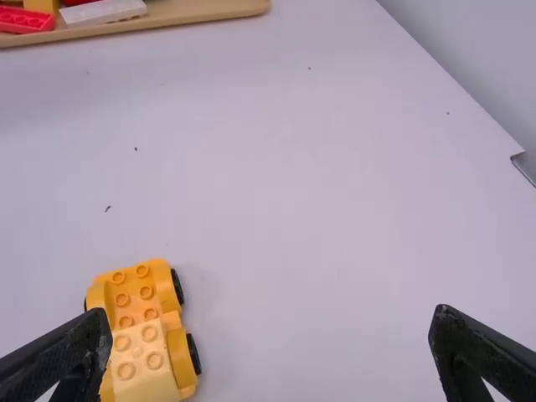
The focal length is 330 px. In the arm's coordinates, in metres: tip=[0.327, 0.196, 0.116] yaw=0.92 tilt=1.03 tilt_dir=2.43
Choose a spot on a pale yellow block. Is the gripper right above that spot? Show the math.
Pale yellow block: pixel (140, 364)
Where the gripper would land: (248, 378)
Gap right in the image ≈ -0.064 m
Gap up in the image ≈ 0.003 m
Image right, in the arm's axes = (cos(yaw), sin(yaw)) = (cos(0.92), sin(0.92)) = (0.606, 0.796)
Image up, in the arm's axes = (-sin(yaw), cos(yaw)) = (-0.796, 0.606)
Move = gap right * image right + gap up * image up = -0.064 * (0.606, 0.796) + 0.003 * (-0.796, 0.606) = (-0.041, -0.049) m
Target = tip + move = (0.327, 0.196) + (-0.041, -0.049) = (0.286, 0.147) m
Distance to move = sqrt((-0.041)^2 + (-0.049)^2) = 0.064 m
Lined up (within 0.02 m)? 0.064 >= 0.02, so no
